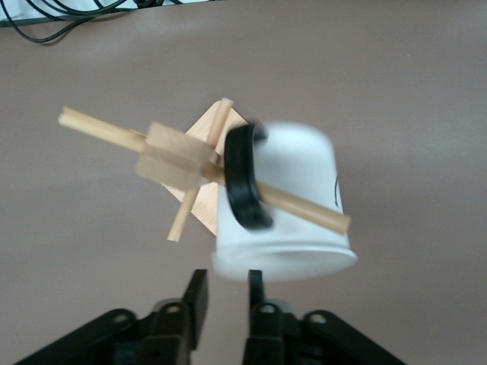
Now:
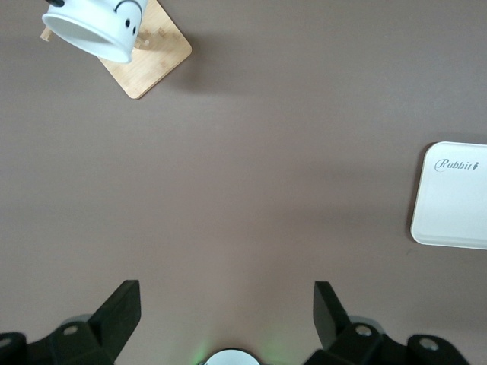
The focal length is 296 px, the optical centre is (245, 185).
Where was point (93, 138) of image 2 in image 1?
[172, 293]
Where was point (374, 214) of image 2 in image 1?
out of view
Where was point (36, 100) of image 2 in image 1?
[93, 256]
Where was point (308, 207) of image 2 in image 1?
[460, 341]
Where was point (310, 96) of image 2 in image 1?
[440, 204]
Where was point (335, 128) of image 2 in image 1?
[477, 237]
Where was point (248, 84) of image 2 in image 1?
[364, 199]
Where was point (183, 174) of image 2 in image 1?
hidden
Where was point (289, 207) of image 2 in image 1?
[436, 345]
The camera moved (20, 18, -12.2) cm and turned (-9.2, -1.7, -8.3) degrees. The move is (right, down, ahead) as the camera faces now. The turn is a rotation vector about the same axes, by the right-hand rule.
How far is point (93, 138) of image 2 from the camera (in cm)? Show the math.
In image 1: (172, 293)
Lens distortion: small
With the camera's turn undone = (172, 293) rotated by (9.2, 1.7, 8.3) degrees = (173, 231)
Parallax in y = 231 - 138 = 93 px
Pixels from centre = 231 - 185 = 46 px
Depth = (focal length * move down - pixels from centre * move ahead) / parallax = (296 * 18 - 46 * (-12.2)) / 93 = (5328 - (-561.2)) / 93 = 5889.2 / 93 = 63.3 cm
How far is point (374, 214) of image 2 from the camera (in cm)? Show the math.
In image 1: out of view, so can't triangulate
Estimated depth: about 63.3 cm
